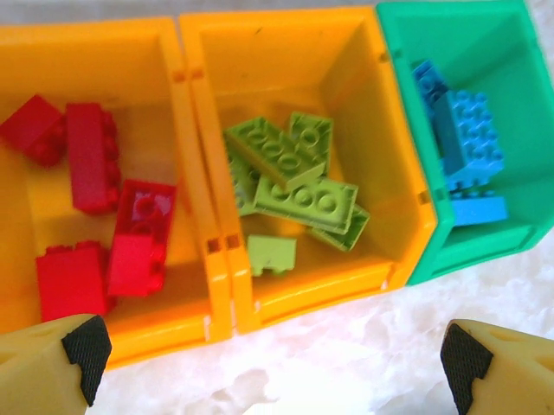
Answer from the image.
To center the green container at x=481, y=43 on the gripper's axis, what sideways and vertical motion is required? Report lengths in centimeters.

right: 15.9 centimeters, up: 7.4 centimeters

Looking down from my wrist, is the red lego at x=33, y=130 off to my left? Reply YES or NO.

YES

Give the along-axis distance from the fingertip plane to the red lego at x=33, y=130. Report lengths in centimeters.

12.8 centimeters

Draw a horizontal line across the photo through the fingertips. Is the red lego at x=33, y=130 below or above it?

above

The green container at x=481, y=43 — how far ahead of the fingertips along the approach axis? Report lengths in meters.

0.220 meters

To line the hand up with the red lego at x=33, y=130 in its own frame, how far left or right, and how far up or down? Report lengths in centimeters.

left: 14.2 centimeters, up: 2.8 centimeters

